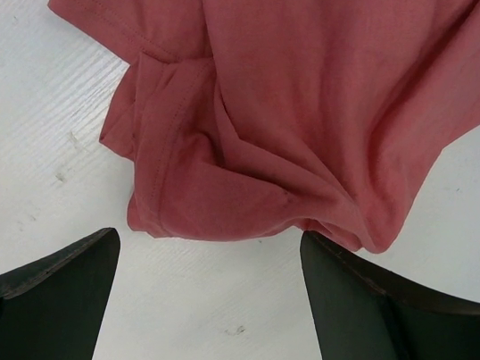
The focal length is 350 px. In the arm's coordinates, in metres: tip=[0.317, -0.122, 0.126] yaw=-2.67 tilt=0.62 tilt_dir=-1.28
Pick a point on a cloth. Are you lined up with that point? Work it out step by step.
Cloth: pixel (277, 104)
Where the gripper would land, going straight down: (200, 200)
Offset right in the picture ~ 0.046 m
Offset up in the picture ~ 0.054 m
Picture right, in the arm's axes = (cos(yaw), sin(yaw)) = (cos(-2.67), sin(-2.67)) = (-0.891, -0.454)
Picture up, in the arm's axes = (-sin(yaw), cos(yaw)) = (0.454, -0.891)
Move = offset right * picture right + offset up * picture up = 0.046 * (-0.891, -0.454) + 0.054 * (0.454, -0.891) = (-0.016, -0.069) m
New position = tip + move = (0.317, -0.122) + (-0.016, -0.069) = (0.301, -0.191) m
Length of the move = sqrt((-0.016)**2 + (-0.069)**2) = 0.071 m
Lined up (within 0.02 m)? 0.071 >= 0.02, so no
